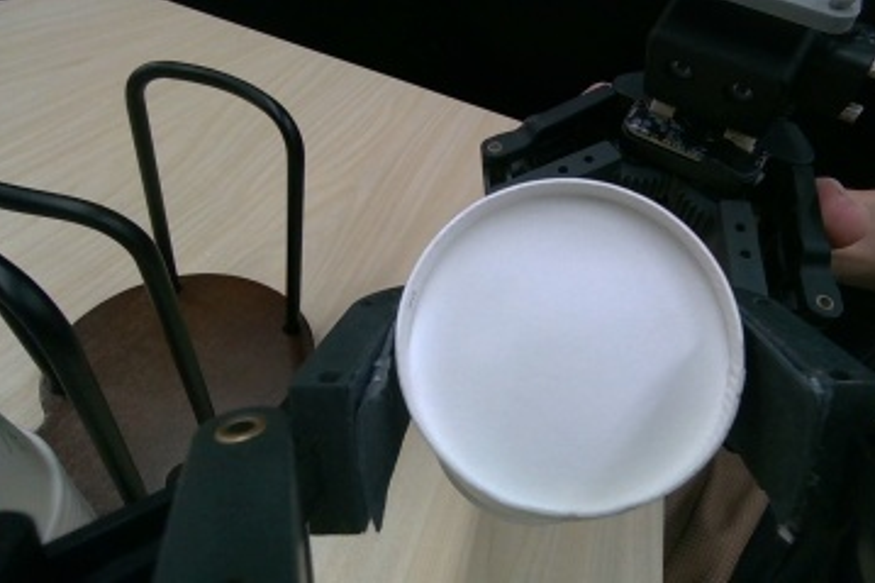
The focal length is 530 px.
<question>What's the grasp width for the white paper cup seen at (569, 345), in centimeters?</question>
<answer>5.2 cm</answer>
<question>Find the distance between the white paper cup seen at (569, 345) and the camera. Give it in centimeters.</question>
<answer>8.2 cm</answer>
